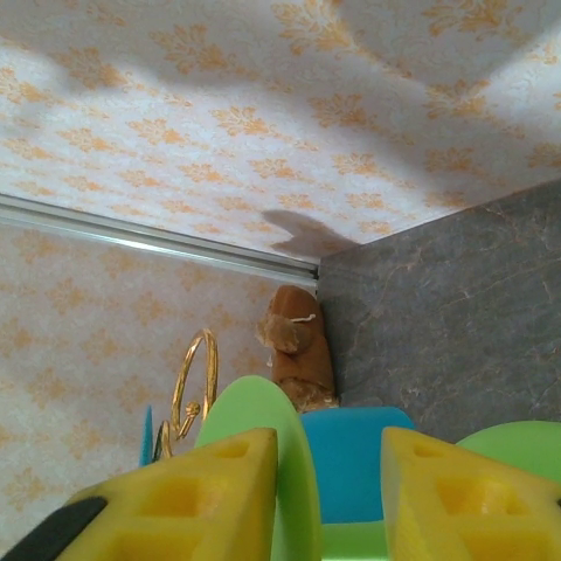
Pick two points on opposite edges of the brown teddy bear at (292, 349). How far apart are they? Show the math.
Physical size ≈ 9.0 cm
Opposite edges: (272, 353), (326, 343)
Apparent size = √((326 - 272)² + (353 - 343)²) = 55 px
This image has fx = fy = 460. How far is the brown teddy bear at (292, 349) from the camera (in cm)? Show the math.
Distance = focal length × physical size / apparent size = 460 × 9.0 / 55 = 75.3 cm
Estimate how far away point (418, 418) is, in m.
0.550
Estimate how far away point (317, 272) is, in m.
0.901
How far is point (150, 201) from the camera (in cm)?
64.6
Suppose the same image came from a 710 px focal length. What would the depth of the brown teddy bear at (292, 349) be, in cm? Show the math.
Distance = focal length × physical size / apparent size = 710 × 9.0 / 55 = 116.2 cm
